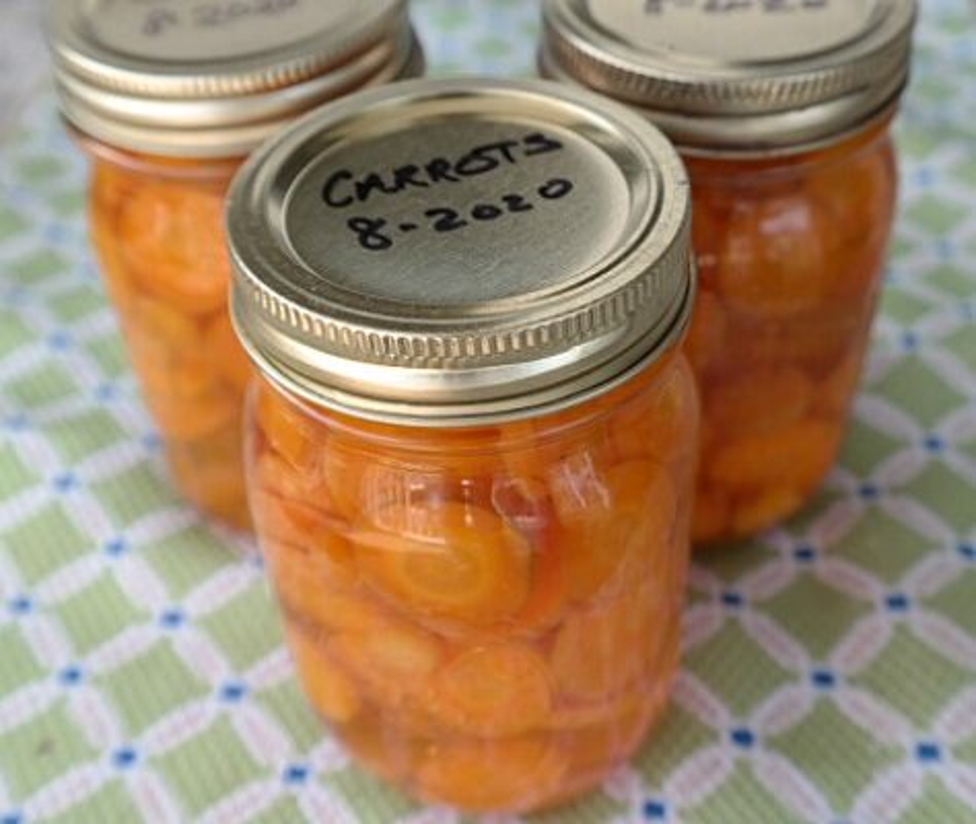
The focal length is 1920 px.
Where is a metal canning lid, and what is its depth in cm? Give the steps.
Pixel: (462, 250)
Edge pixels: (235, 270), (688, 233)
Size in pixels = sqrt((688 - 235)**2 + (270 - 233)**2) = 455 px
True size ~ 7.7 cm
Depth = focal length * true size / size in pixels = 1920 * 7.7 / 455 = 32.5 cm
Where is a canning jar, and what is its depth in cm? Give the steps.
Pixel: (470, 427)
Edge pixels: (451, 81), (507, 810)
Size in pixels = sqrt((507 - 451)**2 + (810 - 81)**2) = 731 px
True size ~ 12.8 cm
Depth = focal length * true size / size in pixels = 1920 * 12.8 / 731 = 33.6 cm
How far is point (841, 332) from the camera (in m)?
0.41
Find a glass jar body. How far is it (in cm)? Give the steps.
Pixel: (482, 586)
Edge pixels: (272, 577), (680, 590)
Size in pixels = sqrt((680 - 272)**2 + (590 - 577)**2) = 408 px
True size ~ 7.3 cm
Depth = focal length * true size / size in pixels = 1920 * 7.3 / 408 = 34.4 cm
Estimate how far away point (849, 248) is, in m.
0.40
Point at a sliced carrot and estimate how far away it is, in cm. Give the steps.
Pixel: (445, 561)
Edge pixels: (353, 538), (528, 581)
Size in pixels = sqrt((528 - 353)**2 + (581 - 538)**2) = 180 px
True size ~ 3.1 cm
Depth = focal length * true size / size in pixels = 1920 * 3.1 / 180 = 33.1 cm
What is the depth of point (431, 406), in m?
0.31
